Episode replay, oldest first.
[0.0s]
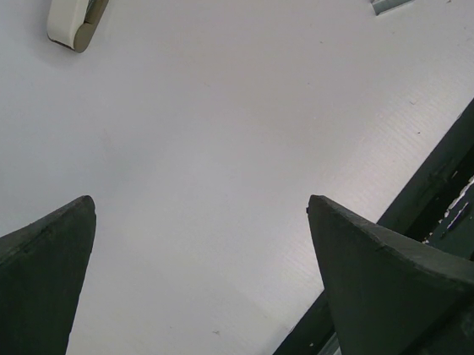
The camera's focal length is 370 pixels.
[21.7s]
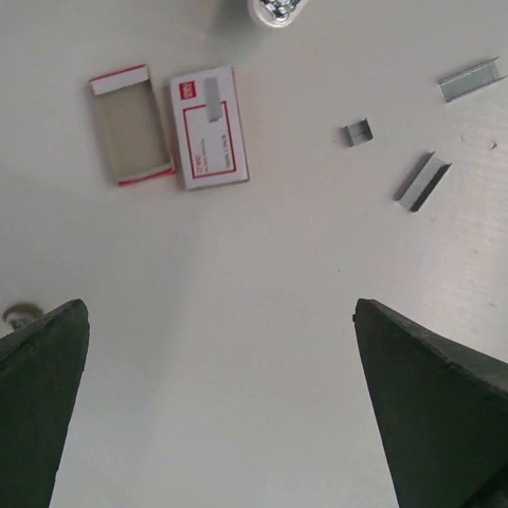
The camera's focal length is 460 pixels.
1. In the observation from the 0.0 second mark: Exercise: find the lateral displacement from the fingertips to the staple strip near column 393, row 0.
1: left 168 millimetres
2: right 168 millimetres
2
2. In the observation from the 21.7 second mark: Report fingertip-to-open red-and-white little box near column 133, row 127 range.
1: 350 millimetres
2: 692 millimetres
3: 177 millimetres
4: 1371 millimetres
3
